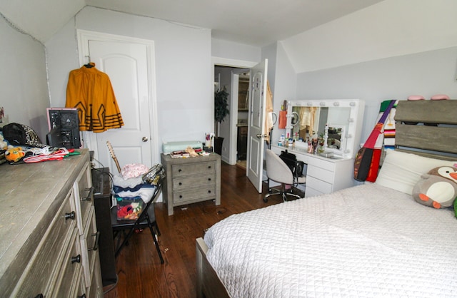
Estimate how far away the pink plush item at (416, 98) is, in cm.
223.0
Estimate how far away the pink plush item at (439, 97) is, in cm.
206.5
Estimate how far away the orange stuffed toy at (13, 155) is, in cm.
101.1
